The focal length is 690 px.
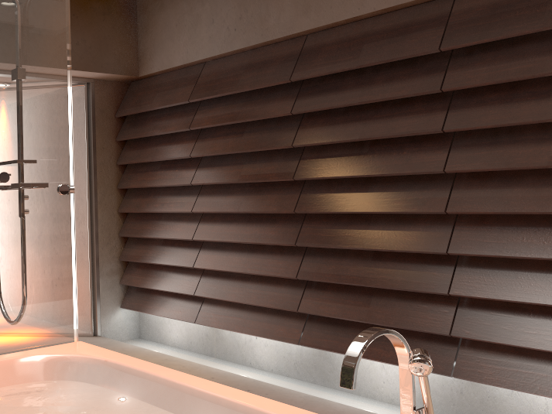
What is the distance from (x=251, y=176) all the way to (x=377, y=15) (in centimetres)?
122

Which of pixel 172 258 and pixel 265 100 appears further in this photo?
pixel 172 258

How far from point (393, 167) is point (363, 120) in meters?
0.34

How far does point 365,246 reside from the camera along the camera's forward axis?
3.60 meters

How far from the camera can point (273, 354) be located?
4386mm

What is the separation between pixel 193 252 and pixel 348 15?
1962 millimetres

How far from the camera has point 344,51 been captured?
372cm

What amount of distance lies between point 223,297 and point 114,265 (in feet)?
4.28

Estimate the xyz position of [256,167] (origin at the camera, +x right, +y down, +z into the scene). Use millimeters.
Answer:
(-121, -245, 4241)

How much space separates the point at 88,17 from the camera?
4928mm

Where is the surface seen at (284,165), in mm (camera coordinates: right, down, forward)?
(49, -248, 4062)

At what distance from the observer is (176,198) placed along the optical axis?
16.0 feet

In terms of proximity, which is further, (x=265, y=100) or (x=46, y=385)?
(x=265, y=100)

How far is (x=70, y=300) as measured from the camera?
8.91 feet

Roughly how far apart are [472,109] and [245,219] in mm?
1711

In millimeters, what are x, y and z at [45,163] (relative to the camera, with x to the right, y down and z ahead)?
(-906, -170, 2639)

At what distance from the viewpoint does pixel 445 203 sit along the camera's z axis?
3265 mm

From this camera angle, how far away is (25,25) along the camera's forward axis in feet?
8.47

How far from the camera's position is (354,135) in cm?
362

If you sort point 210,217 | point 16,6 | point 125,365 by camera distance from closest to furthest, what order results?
point 125,365, point 16,6, point 210,217

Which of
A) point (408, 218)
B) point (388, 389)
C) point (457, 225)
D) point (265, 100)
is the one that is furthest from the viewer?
point (265, 100)

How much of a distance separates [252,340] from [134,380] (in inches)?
90.7

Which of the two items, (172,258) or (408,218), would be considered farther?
(172,258)
